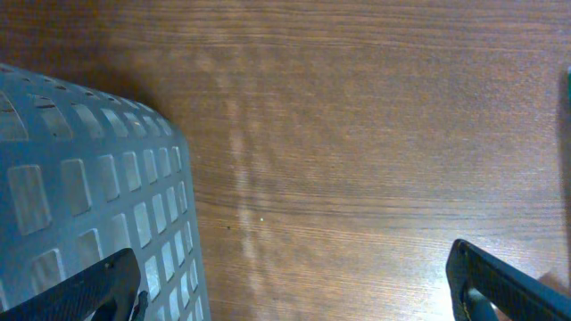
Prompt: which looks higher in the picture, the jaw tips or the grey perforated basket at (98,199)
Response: the grey perforated basket at (98,199)

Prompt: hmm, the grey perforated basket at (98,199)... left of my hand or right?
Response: left

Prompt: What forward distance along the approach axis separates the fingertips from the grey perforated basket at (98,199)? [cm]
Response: approx. 5.3 cm

